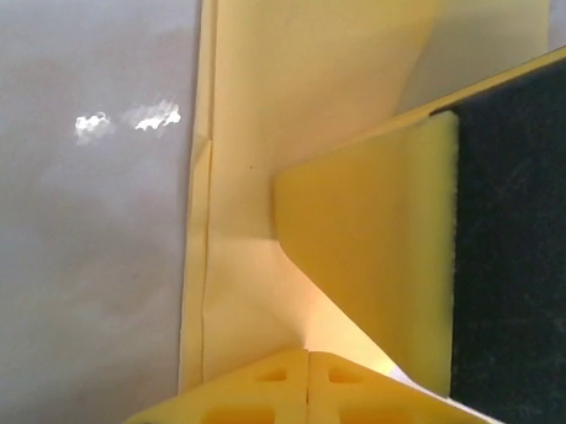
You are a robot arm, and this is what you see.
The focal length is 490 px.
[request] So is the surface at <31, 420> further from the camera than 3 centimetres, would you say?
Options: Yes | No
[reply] Yes
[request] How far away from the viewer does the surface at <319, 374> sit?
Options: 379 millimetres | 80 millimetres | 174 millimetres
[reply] 80 millimetres
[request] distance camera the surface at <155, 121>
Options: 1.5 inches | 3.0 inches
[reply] 3.0 inches
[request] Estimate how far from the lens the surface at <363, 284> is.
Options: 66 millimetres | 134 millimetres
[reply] 66 millimetres
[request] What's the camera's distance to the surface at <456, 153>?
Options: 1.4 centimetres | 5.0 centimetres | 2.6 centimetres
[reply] 5.0 centimetres
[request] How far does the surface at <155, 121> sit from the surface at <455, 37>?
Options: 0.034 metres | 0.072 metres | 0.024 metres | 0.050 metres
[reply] 0.072 metres
